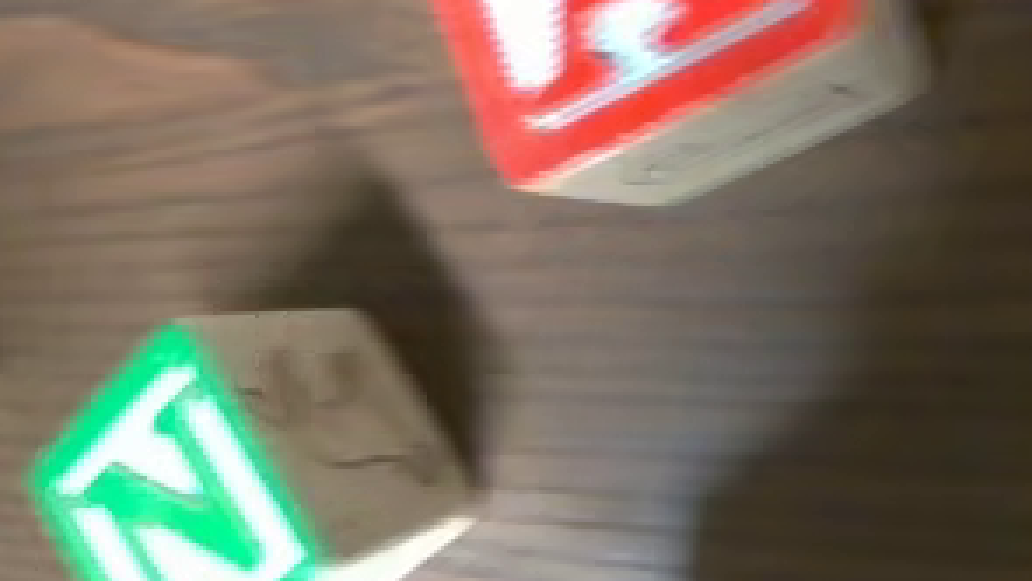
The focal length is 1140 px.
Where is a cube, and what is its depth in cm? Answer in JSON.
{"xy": [246, 481], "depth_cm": 10.6}
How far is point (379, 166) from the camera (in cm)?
13.1
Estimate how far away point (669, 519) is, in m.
0.120
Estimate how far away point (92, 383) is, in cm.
15.6
